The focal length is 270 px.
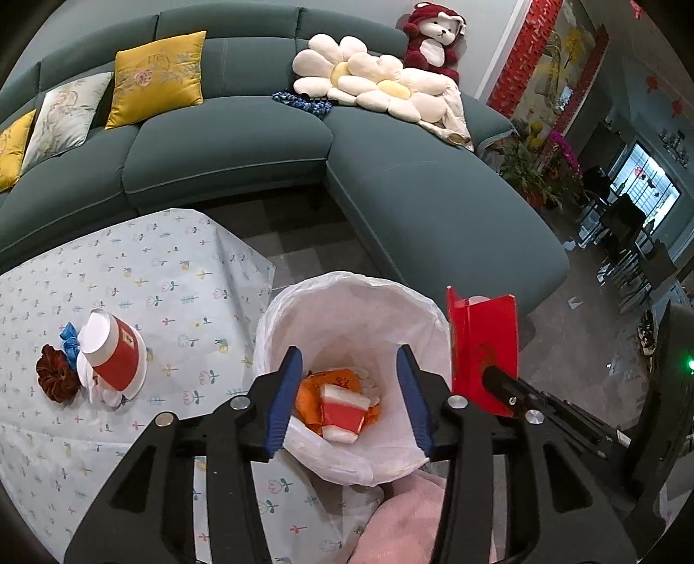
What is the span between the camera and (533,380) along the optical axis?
2.871 ft

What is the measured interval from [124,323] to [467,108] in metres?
1.525

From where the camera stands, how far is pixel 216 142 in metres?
0.637

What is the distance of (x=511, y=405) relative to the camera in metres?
0.132

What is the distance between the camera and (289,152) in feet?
2.473

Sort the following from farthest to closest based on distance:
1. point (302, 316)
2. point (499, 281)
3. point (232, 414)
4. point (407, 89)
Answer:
1. point (407, 89)
2. point (499, 281)
3. point (302, 316)
4. point (232, 414)

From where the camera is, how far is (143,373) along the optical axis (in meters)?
0.219

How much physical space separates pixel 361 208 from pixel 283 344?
0.489 m

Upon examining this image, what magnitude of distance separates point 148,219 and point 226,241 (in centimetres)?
15.1

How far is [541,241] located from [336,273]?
774 mm

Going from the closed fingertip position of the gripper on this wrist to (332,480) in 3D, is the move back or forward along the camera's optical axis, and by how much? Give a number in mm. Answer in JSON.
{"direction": "forward", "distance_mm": 77}

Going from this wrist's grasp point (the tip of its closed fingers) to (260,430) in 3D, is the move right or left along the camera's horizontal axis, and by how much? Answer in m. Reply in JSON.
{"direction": "left", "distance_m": 0.027}

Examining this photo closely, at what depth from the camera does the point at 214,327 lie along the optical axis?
0.278m

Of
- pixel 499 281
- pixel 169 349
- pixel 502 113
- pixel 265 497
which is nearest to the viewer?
pixel 265 497

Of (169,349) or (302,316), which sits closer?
(169,349)

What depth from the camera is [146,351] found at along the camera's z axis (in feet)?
0.774

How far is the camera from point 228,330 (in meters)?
0.280

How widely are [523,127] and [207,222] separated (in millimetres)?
2291

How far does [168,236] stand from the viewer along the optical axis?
0.338 meters

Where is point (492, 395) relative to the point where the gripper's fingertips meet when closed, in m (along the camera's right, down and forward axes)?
(0.102, 0.046, 0.026)

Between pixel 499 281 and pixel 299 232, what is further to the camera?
pixel 299 232

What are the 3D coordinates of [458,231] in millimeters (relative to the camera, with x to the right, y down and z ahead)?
(267, -122, 601)

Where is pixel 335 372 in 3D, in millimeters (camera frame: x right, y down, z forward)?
(-24, 163, 462)

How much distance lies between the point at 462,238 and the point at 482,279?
0.363ft

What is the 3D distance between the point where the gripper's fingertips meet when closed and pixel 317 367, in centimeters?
35.7

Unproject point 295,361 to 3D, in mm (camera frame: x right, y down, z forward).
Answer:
(-24, 36, 114)

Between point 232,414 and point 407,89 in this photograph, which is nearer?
point 232,414
